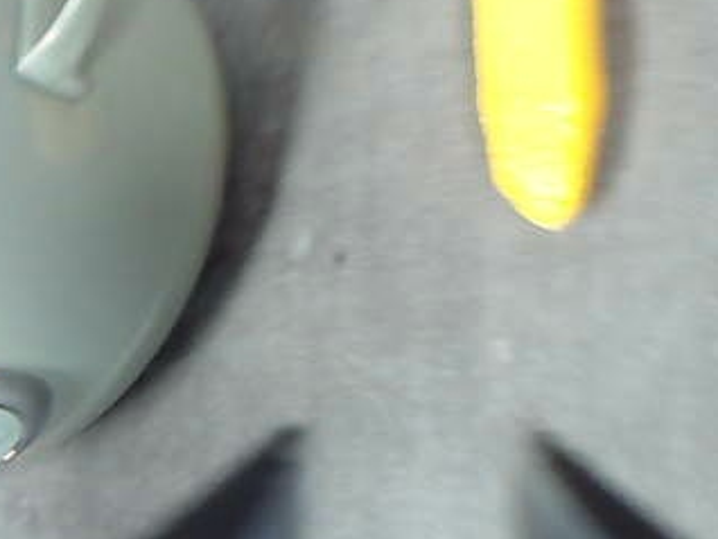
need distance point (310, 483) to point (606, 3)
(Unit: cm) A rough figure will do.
20 cm.
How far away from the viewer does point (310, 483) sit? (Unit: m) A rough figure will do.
0.37 m.
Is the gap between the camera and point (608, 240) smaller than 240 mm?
No.
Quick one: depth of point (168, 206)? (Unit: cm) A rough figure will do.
37 cm.
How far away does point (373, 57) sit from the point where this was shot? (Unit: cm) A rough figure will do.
40 cm.
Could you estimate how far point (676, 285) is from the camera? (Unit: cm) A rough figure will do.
32 cm.
